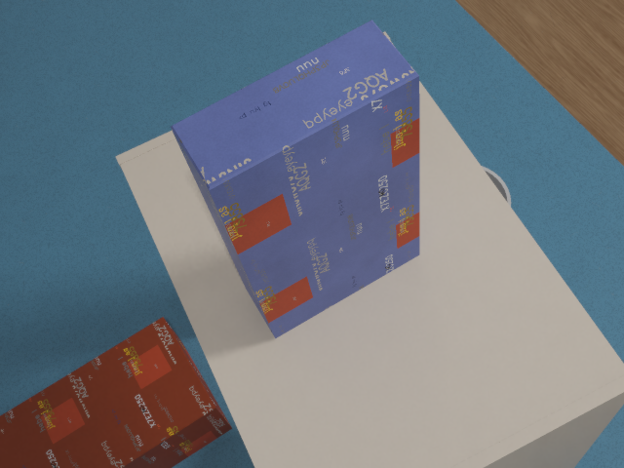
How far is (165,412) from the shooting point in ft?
2.184

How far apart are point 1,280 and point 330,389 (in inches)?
19.99

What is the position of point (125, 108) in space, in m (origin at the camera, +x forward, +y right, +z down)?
(0.902, -0.205, -0.138)

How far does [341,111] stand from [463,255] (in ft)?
0.553

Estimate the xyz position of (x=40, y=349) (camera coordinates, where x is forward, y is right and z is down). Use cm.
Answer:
(78.0, -25.8, 11.0)

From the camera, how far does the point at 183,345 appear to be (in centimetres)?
75.7

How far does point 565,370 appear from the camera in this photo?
16.42 inches

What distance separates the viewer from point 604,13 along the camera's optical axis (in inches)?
67.75

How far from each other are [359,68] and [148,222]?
21.0 cm

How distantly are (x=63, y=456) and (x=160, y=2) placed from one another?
55.0cm

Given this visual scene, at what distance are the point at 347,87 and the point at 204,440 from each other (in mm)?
465

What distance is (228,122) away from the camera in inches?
12.46

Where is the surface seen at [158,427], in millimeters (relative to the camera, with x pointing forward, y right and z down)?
(661, -124, 156)

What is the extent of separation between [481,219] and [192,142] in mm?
206

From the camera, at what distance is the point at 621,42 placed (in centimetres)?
168.1

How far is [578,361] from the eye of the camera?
0.418 m

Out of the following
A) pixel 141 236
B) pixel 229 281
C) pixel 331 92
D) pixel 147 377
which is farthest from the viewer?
pixel 141 236

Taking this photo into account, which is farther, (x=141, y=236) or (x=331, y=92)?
(x=141, y=236)

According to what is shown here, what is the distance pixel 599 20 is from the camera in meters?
1.713

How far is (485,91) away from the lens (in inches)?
33.74

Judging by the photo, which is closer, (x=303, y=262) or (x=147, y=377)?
(x=303, y=262)

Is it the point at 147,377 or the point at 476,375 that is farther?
the point at 147,377

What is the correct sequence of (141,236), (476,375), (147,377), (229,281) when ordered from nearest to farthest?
(476,375)
(229,281)
(147,377)
(141,236)
